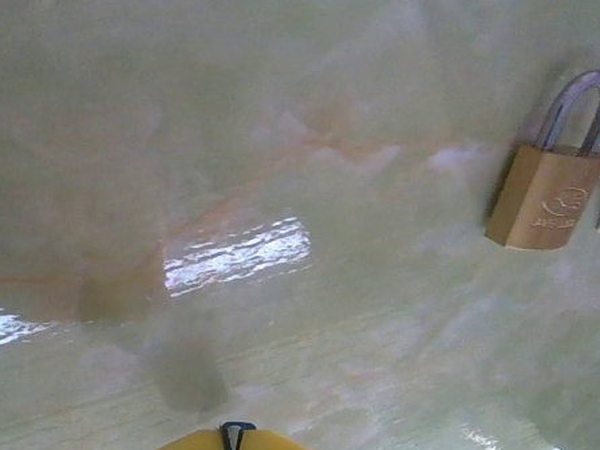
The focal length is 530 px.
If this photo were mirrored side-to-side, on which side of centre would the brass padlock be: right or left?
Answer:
left
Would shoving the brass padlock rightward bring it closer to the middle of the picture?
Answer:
no
